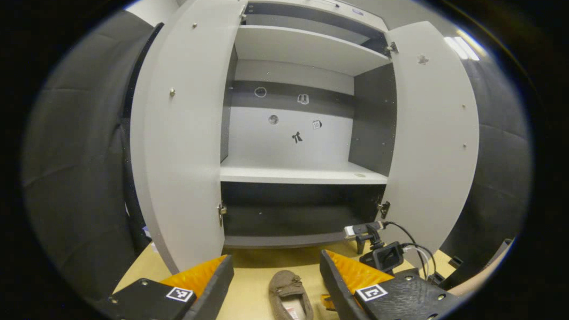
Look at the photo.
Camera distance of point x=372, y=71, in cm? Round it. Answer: I'd estimate 50cm.
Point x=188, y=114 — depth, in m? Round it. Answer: 0.16m, roughly.
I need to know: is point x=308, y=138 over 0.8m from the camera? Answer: nope
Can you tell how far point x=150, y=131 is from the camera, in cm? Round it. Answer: It's roughly 9cm from the lens.
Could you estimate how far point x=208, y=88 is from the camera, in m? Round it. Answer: 0.21m or so.
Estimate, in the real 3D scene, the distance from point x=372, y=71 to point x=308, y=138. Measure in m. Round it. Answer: 0.40m or so.
